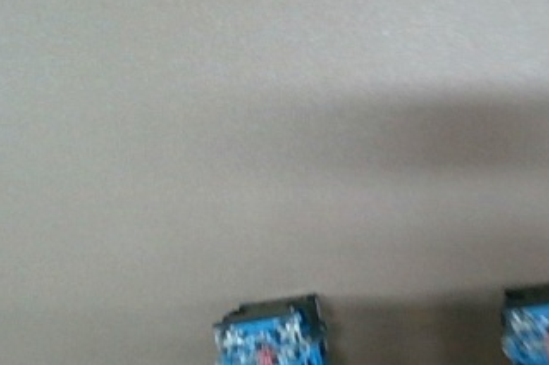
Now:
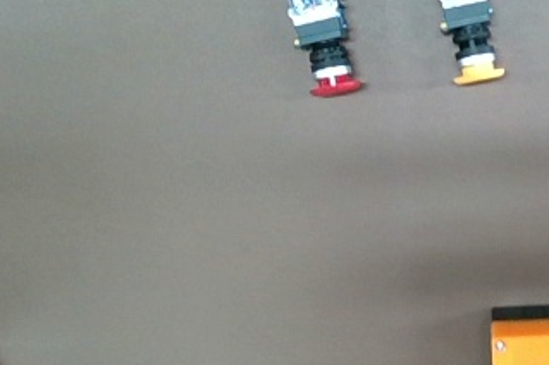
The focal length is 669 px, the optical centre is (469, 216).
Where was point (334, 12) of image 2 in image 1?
out of view
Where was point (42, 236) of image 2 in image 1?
out of view
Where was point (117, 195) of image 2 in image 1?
out of view
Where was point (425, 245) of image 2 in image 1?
out of view
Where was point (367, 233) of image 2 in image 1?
out of view
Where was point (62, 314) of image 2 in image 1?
out of view
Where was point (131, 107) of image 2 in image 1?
out of view
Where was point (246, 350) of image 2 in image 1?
out of view
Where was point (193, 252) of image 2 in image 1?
out of view
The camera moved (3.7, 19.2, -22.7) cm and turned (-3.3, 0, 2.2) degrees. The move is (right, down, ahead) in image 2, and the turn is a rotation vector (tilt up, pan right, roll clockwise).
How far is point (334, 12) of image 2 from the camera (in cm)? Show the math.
Same point in image 1: out of view, so can't triangulate
Depth ≈ 47.9 cm
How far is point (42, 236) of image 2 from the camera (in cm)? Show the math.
Same point in image 1: out of view, so can't triangulate
Depth ≈ 55.7 cm
